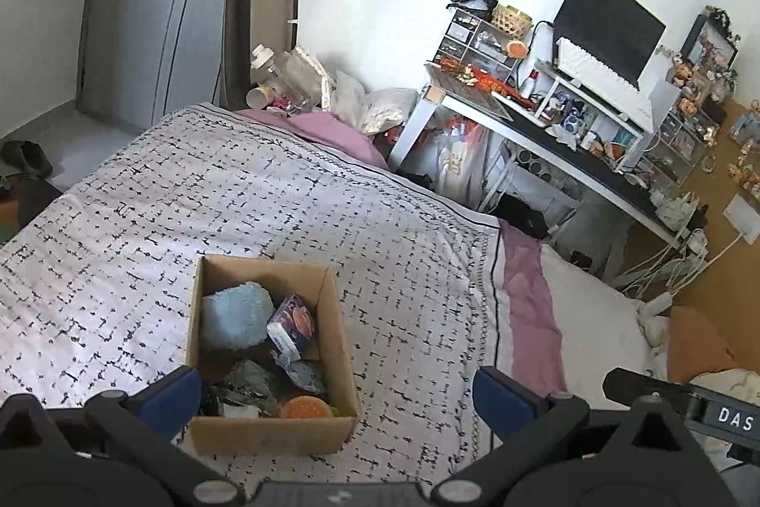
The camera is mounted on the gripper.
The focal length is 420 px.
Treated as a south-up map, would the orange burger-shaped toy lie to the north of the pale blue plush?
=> yes
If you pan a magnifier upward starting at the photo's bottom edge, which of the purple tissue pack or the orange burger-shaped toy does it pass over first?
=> the orange burger-shaped toy
